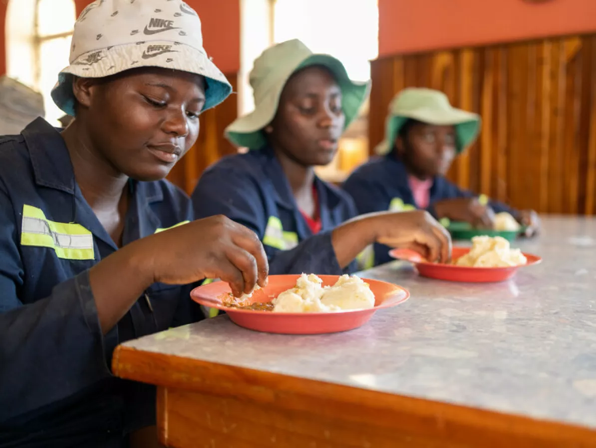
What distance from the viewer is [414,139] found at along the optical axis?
282 cm

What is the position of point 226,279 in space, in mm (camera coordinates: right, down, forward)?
(-107, 84, 853)

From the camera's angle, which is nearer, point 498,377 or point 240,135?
point 498,377

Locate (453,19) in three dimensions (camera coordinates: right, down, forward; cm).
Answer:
(133, -174, 483)

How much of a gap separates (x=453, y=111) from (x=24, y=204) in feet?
7.69

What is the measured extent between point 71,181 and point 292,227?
0.78m

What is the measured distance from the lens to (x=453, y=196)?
3.12 m

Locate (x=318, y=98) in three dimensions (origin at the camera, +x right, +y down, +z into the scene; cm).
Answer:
(7, -40, 181)

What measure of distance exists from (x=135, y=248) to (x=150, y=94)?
35 centimetres

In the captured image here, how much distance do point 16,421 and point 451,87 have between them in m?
4.68

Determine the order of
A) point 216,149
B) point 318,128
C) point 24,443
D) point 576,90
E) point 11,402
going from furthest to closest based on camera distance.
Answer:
point 216,149
point 576,90
point 318,128
point 24,443
point 11,402

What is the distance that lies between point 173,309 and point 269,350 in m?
0.55

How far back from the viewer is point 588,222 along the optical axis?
3.03 m

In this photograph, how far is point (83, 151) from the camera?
1.15 m

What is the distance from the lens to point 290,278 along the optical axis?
1.08m

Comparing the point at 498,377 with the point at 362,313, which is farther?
the point at 362,313

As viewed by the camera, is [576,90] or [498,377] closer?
[498,377]

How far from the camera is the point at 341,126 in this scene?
6.19 feet

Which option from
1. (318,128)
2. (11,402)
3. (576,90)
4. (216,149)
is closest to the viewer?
(11,402)

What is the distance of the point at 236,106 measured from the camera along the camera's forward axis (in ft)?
17.2

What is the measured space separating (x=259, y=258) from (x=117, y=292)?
0.70 ft

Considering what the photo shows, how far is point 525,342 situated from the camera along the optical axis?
0.82m

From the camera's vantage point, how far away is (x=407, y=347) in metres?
0.79
